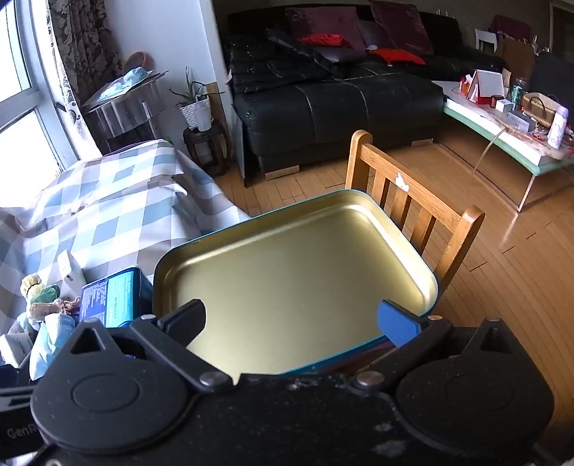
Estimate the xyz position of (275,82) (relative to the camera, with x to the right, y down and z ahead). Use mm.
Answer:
(-78, -644, 993)

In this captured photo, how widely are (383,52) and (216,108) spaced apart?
51.99 inches

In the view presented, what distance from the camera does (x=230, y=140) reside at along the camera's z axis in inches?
48.56

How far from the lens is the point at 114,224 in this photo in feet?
1.40

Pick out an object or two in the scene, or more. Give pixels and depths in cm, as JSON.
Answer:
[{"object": "black sofa", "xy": [341, 104], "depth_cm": 94.5}, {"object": "cluttered low table", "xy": [500, 123], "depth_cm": 77.9}, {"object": "wooden chair", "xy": [423, 229], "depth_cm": 30.3}, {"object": "tissue pack", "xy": [115, 298], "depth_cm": 23.5}, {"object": "tray", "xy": [298, 272], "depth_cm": 30.7}]

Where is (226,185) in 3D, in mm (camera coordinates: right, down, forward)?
(-298, -218, 1148)

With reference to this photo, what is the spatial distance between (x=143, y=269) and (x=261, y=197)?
2.466ft

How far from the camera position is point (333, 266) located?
1.003 ft

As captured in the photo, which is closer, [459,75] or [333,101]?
[333,101]

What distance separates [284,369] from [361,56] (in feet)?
5.25

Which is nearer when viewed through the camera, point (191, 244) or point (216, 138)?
point (191, 244)

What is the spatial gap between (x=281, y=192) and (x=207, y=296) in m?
0.81

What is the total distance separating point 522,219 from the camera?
78.9 cm

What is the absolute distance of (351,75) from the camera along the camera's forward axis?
3.693 ft

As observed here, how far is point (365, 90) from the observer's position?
963 millimetres

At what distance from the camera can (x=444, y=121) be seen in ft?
4.31

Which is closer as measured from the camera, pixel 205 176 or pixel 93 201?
pixel 93 201

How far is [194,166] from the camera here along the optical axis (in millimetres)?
667
